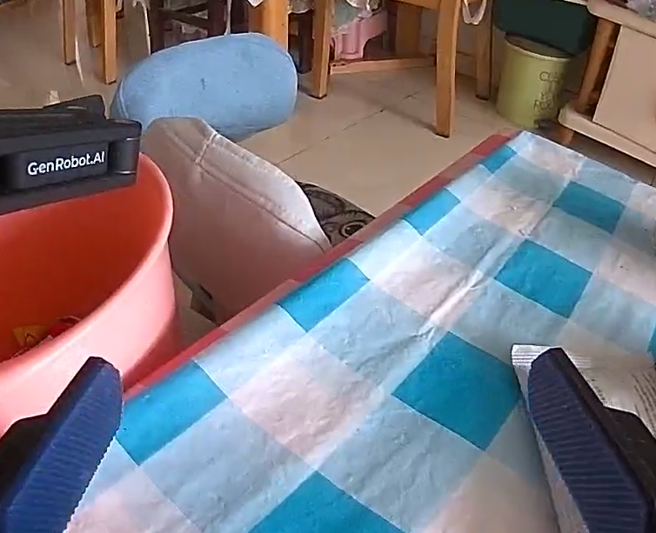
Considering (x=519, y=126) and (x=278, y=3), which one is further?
(x=519, y=126)

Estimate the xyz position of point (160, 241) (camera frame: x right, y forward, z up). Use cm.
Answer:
(-8.2, 25.3, 1.1)

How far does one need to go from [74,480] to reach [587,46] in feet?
5.071

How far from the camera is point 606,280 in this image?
1.080ft

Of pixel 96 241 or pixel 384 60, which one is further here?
pixel 384 60

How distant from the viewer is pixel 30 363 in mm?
192

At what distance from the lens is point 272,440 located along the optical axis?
0.773ft

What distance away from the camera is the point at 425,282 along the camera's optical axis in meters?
0.320

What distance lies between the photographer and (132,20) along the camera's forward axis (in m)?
1.676

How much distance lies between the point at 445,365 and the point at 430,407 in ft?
0.096

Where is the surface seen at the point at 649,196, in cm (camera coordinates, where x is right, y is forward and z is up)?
(28.9, 41.4, 5.6)

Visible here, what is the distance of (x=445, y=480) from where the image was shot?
0.733ft

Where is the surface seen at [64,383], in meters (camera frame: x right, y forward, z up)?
(-0.118, 0.216, -0.055)

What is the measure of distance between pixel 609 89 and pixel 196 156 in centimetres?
121.4

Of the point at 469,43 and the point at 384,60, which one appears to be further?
the point at 384,60

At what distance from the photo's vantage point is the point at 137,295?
23.4cm

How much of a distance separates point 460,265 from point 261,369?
0.147 meters

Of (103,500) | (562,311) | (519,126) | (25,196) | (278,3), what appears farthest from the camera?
(519,126)

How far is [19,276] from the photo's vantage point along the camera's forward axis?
371mm

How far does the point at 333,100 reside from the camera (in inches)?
61.29

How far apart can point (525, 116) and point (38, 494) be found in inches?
62.84

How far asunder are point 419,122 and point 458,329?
49.94 inches

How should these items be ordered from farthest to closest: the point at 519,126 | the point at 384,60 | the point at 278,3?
the point at 384,60
the point at 519,126
the point at 278,3
